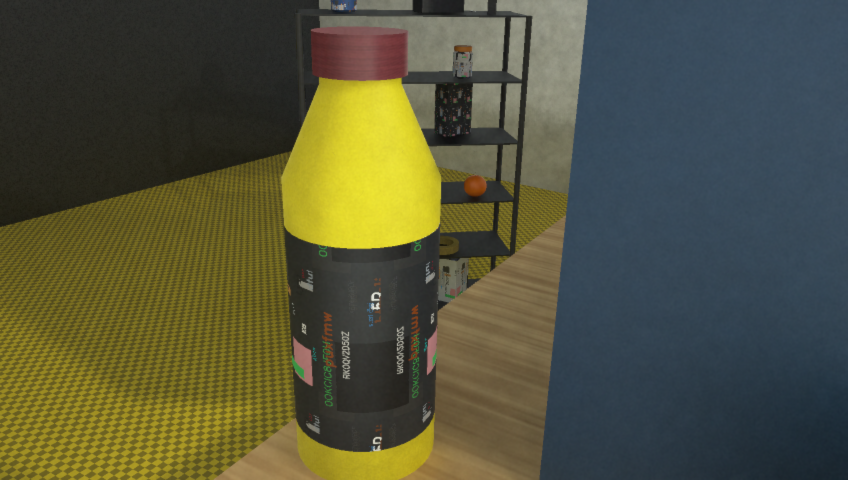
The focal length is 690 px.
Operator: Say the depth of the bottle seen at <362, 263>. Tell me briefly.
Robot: The camera is 21.2cm from the bottle seen at <362, 263>.
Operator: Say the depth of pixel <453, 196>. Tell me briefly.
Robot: The camera is 223.4cm from pixel <453, 196>.
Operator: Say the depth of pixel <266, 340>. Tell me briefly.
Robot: The camera is 210.7cm from pixel <266, 340>.
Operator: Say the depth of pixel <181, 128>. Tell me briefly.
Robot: The camera is 357.4cm from pixel <181, 128>.
